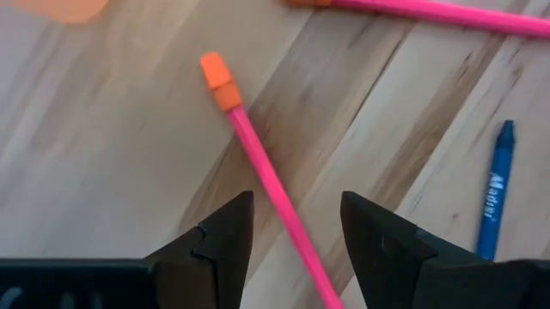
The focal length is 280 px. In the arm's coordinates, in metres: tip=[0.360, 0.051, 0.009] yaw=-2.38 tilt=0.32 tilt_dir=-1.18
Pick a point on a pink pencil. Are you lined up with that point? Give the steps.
Pink pencil: at (257, 163)
Where the gripper would land: (293, 195)
Error right in the picture ~ -0.016 m
Error up in the picture ~ 0.015 m
Picture right, in the arm's axes = (cos(yaw), sin(yaw)) = (cos(-2.38), sin(-2.38)) = (-0.724, -0.690)
Picture up, in the arm's axes = (-sin(yaw), cos(yaw)) = (0.690, -0.724)
Move = error right * picture right + error up * picture up = -0.016 * (-0.724, -0.690) + 0.015 * (0.690, -0.724) = (0.022, 0.000) m
New position = tip + move = (0.360, 0.051) + (0.022, 0.000) = (0.382, 0.051) m
Distance to move = sqrt(0.022**2 + 0.000**2) = 0.022 m
Lined up (within 0.02 m)? 0.022 >= 0.02, so no
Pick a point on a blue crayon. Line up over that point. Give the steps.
Blue crayon: at (497, 193)
Where the gripper would land: (293, 195)
Error right in the picture ~ 0.103 m
Error up in the picture ~ 0.000 m
Picture right, in the arm's axes = (cos(yaw), sin(yaw)) = (cos(-2.38), sin(-2.38)) = (-0.724, -0.690)
Picture up, in the arm's axes = (-sin(yaw), cos(yaw)) = (0.690, -0.724)
Move = error right * picture right + error up * picture up = 0.103 * (-0.724, -0.690) + 0.000 * (0.690, -0.724) = (-0.075, -0.071) m
New position = tip + move = (0.360, 0.051) + (-0.075, -0.071) = (0.285, -0.020) m
Distance to move = sqrt((-0.075)**2 + (-0.071)**2) = 0.103 m
Lined up before the move (within 0.02 m)? 0.103 >= 0.02, so no
